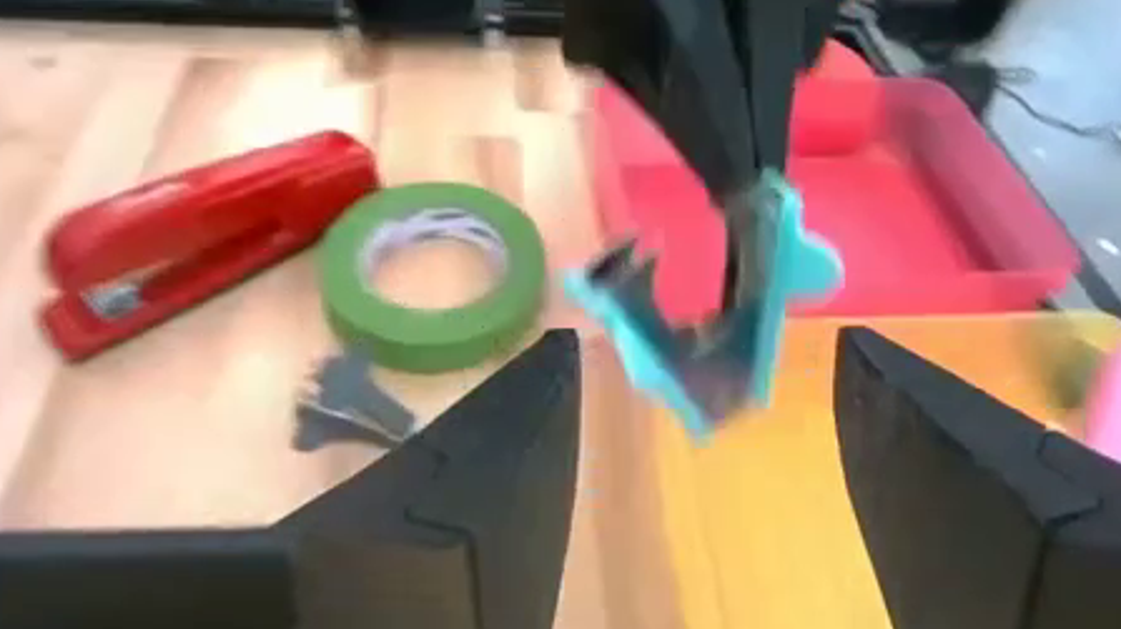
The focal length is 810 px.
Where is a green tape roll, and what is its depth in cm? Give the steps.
Location: (430, 342)
Edge pixels: (322, 278), (545, 278)
Size in pixels = 545 - 322 = 223 px
True size ≈ 11.5 cm
Distance = focal length · true size / size in pixels = 810 · 11.5 / 223 = 41.8 cm
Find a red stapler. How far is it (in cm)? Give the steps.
Location: (169, 241)
Edge pixels: (176, 177), (229, 285)
Size in pixels = √((229 - 176)² + (285 - 177)²) = 120 px
True size ≈ 6.2 cm
Distance = focal length · true size / size in pixels = 810 · 6.2 / 120 = 41.9 cm
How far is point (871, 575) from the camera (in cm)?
36.8
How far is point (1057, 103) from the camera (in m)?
2.378
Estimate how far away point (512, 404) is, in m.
0.079
